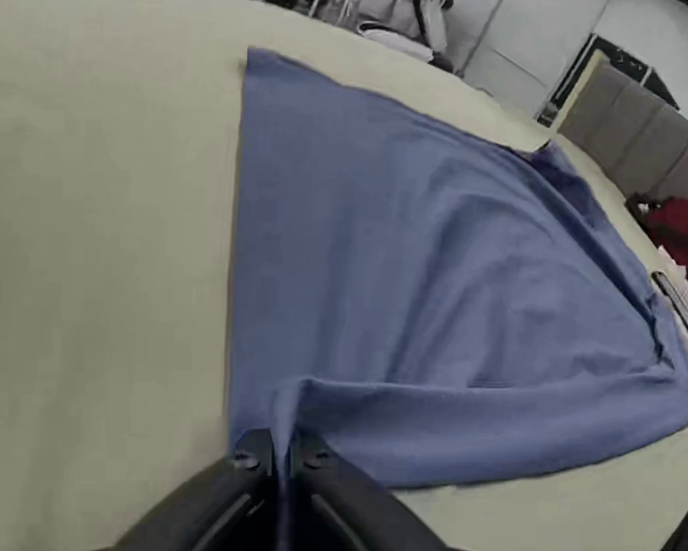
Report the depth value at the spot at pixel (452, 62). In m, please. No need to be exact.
3.29
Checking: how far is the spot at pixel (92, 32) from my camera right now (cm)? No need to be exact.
31
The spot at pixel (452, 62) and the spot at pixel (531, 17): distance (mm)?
975
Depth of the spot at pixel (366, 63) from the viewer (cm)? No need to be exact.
62
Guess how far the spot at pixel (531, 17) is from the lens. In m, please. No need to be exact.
2.46
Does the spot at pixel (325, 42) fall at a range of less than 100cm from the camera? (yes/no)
Yes.
